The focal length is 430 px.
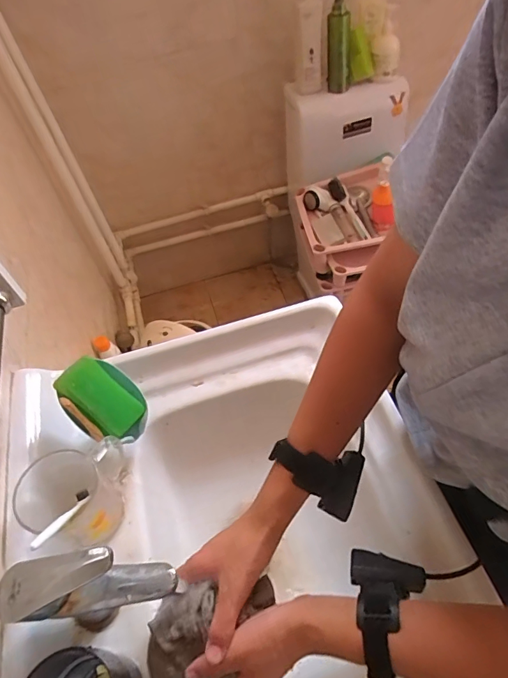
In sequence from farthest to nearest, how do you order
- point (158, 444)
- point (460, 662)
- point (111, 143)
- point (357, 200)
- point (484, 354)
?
point (111, 143), point (357, 200), point (158, 444), point (460, 662), point (484, 354)

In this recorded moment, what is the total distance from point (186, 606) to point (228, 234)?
1446 millimetres

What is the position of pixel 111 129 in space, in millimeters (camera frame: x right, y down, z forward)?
(-432, -634, 1335)

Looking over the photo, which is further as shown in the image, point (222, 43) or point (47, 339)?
point (222, 43)

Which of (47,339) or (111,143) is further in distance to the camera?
(111,143)

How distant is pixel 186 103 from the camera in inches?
54.40

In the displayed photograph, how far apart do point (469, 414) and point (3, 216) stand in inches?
29.51

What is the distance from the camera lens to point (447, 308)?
0.297 m

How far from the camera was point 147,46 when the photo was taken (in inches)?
48.00

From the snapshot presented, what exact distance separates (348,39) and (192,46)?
0.455 m

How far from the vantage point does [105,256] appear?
1.393m

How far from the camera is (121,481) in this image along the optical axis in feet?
1.815

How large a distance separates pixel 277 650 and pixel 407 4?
5.247 feet

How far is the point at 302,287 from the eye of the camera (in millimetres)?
1876

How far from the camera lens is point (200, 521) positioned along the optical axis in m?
0.608

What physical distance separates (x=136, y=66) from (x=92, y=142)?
247mm

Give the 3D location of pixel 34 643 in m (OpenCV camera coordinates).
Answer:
(-0.214, 0.298, 0.418)

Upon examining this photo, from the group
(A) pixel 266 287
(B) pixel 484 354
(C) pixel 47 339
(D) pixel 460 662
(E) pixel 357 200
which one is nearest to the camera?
(B) pixel 484 354

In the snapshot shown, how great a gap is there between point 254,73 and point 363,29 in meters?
0.316

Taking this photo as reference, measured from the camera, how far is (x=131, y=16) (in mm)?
1147

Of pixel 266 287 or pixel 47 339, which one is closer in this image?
pixel 47 339

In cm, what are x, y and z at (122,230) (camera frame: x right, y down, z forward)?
(-46.3, -38.4, 154.5)

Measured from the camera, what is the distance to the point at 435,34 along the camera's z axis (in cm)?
138.9
